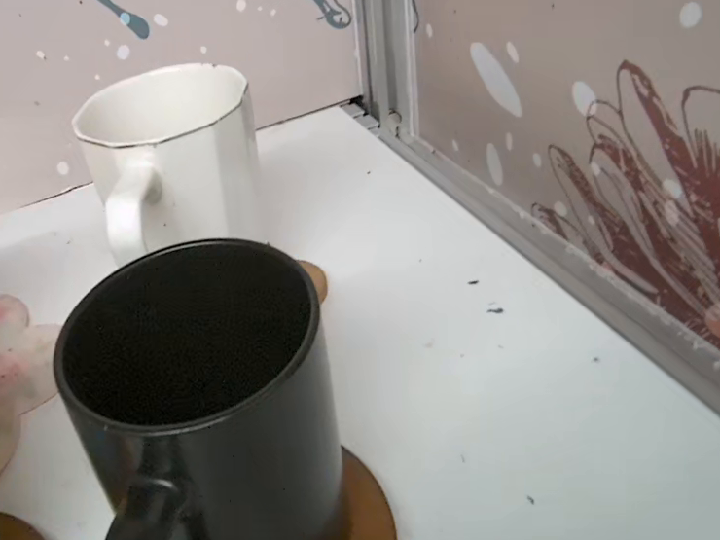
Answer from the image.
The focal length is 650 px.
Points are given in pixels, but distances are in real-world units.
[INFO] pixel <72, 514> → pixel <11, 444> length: 5.8 centimeters
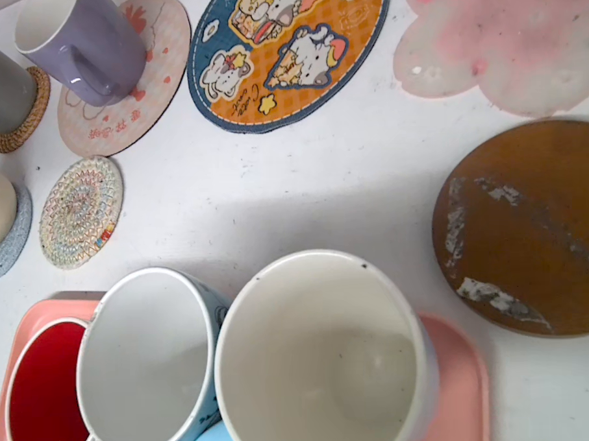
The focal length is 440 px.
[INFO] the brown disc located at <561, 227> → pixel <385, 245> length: 9.0 centimeters
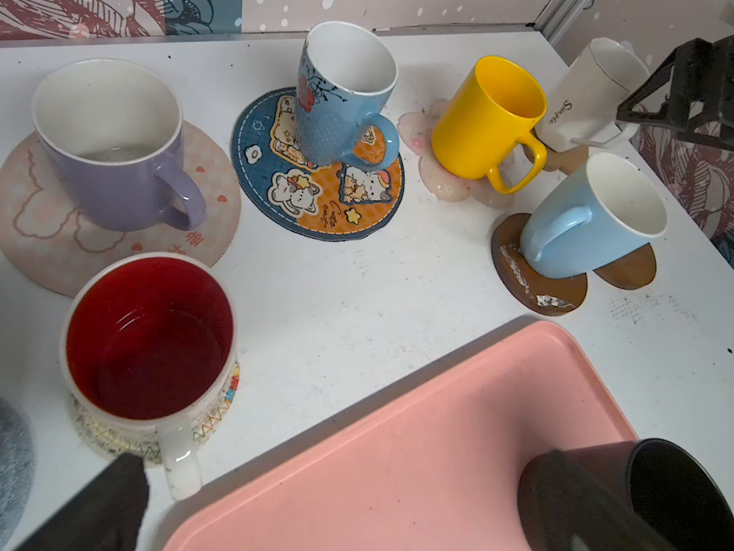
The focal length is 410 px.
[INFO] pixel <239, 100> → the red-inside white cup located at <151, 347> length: 24.8 centimeters
